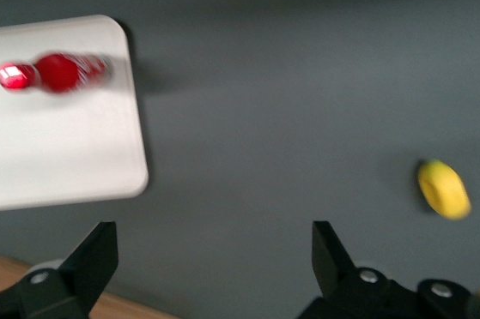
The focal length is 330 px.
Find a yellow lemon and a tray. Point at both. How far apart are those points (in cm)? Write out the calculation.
Yellow lemon: at (445, 188), depth ≈ 45.8 cm
Tray: at (46, 156), depth ≈ 50.0 cm
Gap across the image ≈ 58.1 cm
Depth gap = 50.0 - 45.8 = 4.2 cm
Total distance = sqrt(gap across the image^2 + depth gap^2) = sqrt(58.1^2 + 4.2^2) = 58.3 cm
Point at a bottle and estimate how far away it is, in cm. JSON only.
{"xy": [54, 73], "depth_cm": 34.4}
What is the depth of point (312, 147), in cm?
50.2
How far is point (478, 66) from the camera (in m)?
0.486
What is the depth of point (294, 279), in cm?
53.4
